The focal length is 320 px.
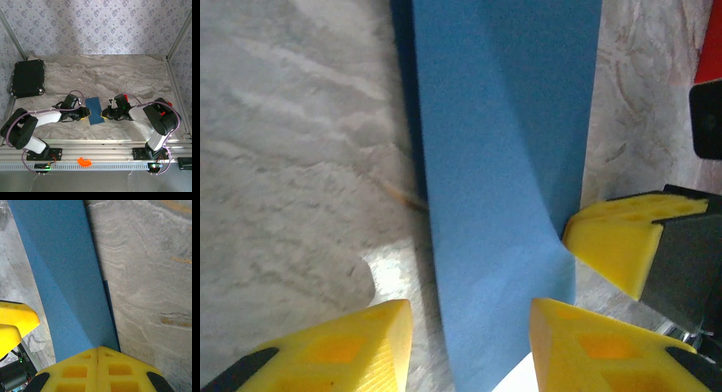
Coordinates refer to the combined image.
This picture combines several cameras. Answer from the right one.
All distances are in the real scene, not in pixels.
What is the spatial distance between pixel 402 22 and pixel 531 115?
0.195 feet

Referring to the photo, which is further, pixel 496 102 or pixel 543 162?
pixel 543 162

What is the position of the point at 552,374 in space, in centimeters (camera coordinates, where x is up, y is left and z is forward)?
(-4.1, -2.0, 7.2)

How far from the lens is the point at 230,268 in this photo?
7.0cm

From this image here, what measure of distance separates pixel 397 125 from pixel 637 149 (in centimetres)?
16.9

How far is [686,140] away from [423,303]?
10.32 inches

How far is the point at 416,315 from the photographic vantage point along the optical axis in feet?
0.36

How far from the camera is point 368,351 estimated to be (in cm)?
6.3

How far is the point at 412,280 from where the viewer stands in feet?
0.34

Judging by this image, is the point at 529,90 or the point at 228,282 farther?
the point at 529,90

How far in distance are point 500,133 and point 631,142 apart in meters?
0.12

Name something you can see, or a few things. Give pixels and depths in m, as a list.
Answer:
- paper [502, 164]: 0.117 m

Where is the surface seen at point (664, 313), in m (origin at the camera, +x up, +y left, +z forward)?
(-0.051, -0.087, 0.138)

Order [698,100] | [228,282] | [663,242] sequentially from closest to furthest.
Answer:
[228,282]
[663,242]
[698,100]

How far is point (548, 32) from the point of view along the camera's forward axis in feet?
0.38

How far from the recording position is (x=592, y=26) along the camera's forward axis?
0.13 m

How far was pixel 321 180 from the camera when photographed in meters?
0.08

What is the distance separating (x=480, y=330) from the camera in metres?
0.13
